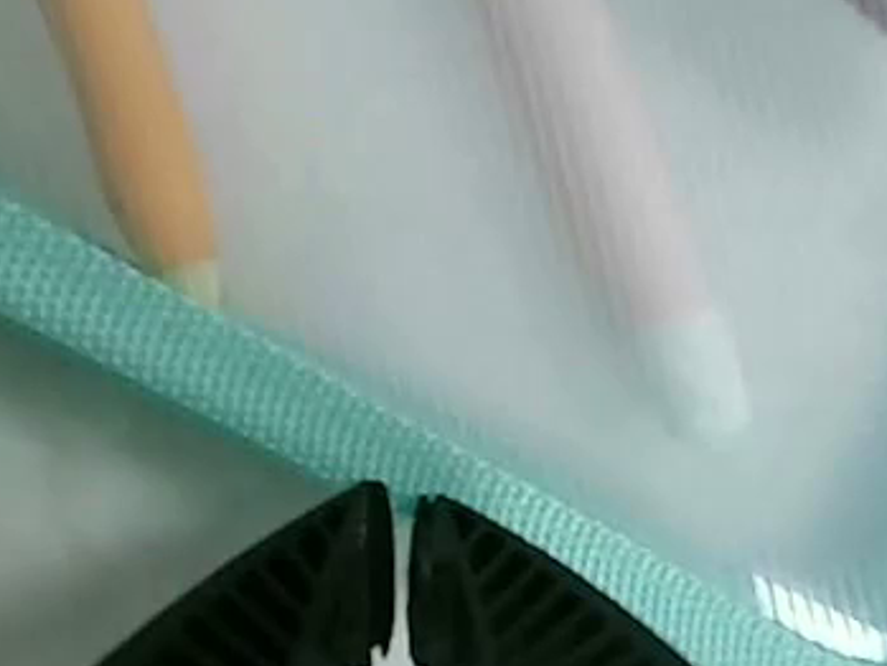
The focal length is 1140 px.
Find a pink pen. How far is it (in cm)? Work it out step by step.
Position in the image: (585, 120)
Edges: (527, 128), (637, 89)
Size in the image = sqrt((637 - 527)**2 + (128 - 89)**2) = 117 px
Real size ~ 1.8 cm
Distance from the camera = focal length * real size / size in the image = 1140 * 1.8 / 117 = 17.5 cm
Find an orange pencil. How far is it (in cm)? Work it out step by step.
Position in the image: (115, 67)
Edges: (61, 56), (153, 27)
Size in the image = sqrt((153 - 61)**2 + (56 - 27)**2) = 96 px
Real size ~ 1.2 cm
Distance from the camera = focal length * real size / size in the image = 1140 * 1.2 / 96 = 14.2 cm
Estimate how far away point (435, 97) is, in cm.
16.3
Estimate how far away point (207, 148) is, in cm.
15.4
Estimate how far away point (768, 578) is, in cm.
17.9
